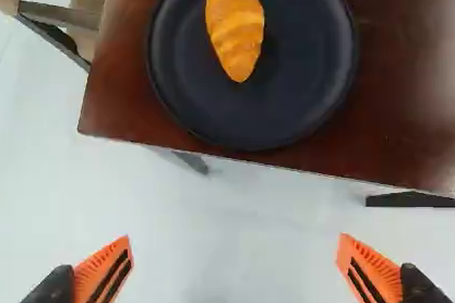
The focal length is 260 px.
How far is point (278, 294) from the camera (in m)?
0.994
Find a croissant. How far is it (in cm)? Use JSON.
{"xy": [235, 15], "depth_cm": 28.2}
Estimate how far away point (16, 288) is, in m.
1.029
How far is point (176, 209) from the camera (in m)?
1.011
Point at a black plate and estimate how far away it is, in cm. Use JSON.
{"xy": [300, 81], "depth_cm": 32.3}
